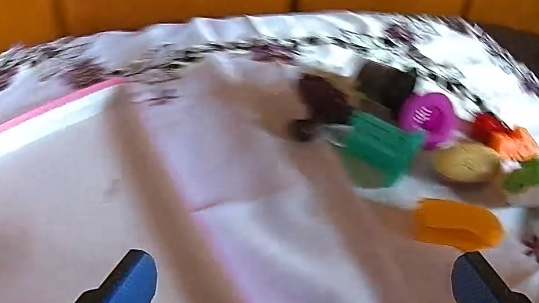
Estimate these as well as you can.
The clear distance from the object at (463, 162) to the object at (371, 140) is 2 centimeters.
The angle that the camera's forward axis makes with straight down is 46°.
